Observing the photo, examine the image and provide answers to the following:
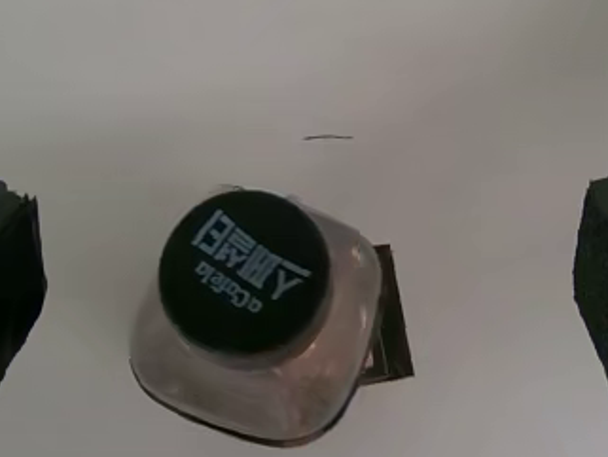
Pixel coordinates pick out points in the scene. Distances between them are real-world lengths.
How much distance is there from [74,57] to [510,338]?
0.25 metres

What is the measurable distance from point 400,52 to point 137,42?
5.23 inches

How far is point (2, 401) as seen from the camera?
1.065 ft

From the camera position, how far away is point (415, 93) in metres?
0.36

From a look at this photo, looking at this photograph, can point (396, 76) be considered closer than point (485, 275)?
No

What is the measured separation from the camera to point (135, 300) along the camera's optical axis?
0.34 metres

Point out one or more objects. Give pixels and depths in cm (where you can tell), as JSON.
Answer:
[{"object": "small dark square", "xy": [391, 329], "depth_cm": 33.0}, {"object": "bottle", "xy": [304, 383]}]

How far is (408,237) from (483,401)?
77 millimetres

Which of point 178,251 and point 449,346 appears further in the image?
point 449,346

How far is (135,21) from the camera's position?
0.37m

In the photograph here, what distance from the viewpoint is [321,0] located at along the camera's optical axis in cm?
37.5

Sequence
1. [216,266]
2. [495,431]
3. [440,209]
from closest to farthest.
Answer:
[216,266] → [495,431] → [440,209]

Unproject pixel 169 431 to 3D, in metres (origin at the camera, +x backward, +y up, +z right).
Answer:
(-0.320, -0.082, -0.054)

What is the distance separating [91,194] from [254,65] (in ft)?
0.32

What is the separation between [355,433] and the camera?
31.9cm

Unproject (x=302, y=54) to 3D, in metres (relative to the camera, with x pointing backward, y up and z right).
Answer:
(-0.367, 0.088, -0.001)

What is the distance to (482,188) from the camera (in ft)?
1.14

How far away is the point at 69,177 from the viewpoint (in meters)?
0.35
